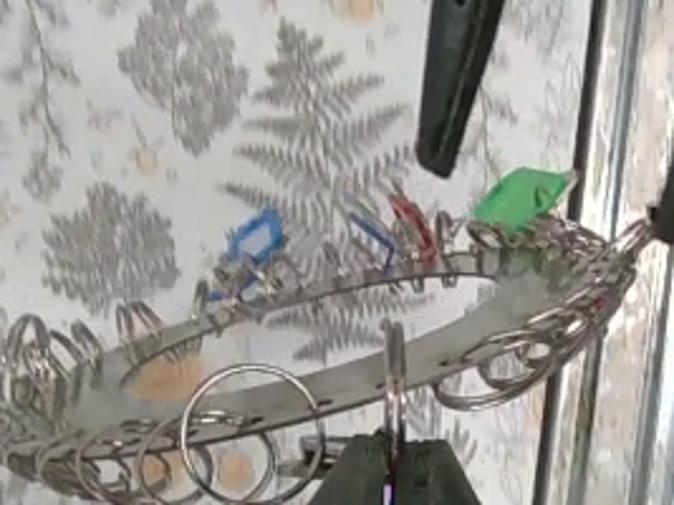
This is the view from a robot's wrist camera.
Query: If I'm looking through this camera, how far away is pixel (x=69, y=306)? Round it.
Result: Somewhere near 46cm.
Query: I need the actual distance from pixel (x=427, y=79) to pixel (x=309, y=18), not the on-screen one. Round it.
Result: Looks like 36cm.
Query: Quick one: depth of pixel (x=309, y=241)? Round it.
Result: It's about 46cm away.
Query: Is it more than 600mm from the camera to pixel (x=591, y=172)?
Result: no
